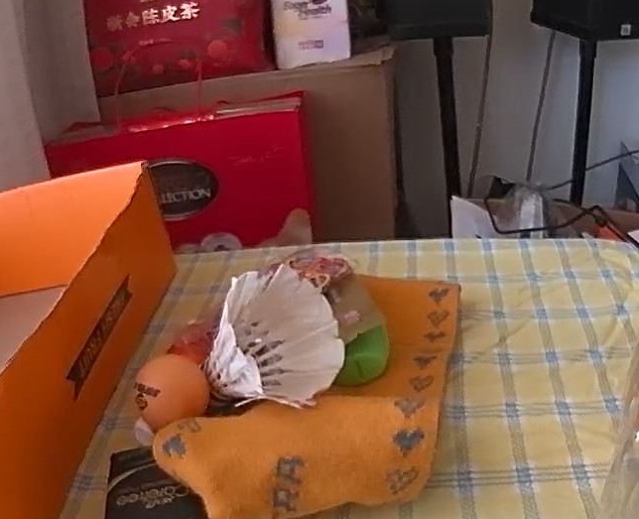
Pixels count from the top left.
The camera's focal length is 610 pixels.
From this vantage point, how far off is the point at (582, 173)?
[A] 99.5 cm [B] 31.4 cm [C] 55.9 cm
[A] 99.5 cm

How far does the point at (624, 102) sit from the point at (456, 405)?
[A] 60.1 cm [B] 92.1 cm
[B] 92.1 cm

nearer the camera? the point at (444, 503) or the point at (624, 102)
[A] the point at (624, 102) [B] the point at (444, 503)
[B] the point at (444, 503)

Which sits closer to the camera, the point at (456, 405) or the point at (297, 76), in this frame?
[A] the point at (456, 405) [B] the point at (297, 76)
[A] the point at (456, 405)

